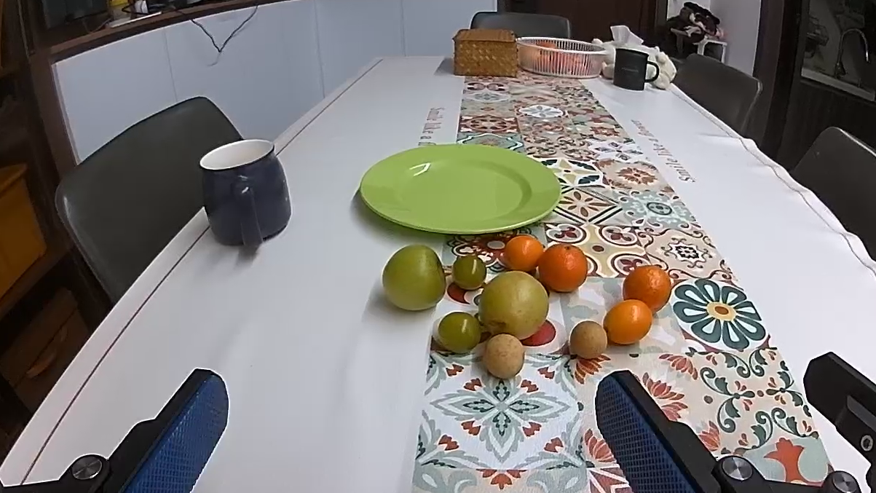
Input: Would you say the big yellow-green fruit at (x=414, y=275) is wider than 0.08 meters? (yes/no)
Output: No.
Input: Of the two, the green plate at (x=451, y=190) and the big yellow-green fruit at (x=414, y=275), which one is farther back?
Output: The green plate.
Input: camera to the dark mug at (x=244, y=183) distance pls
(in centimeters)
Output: 38.9 centimeters.
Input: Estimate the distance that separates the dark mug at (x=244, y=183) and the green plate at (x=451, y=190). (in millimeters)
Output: 229 millimeters.
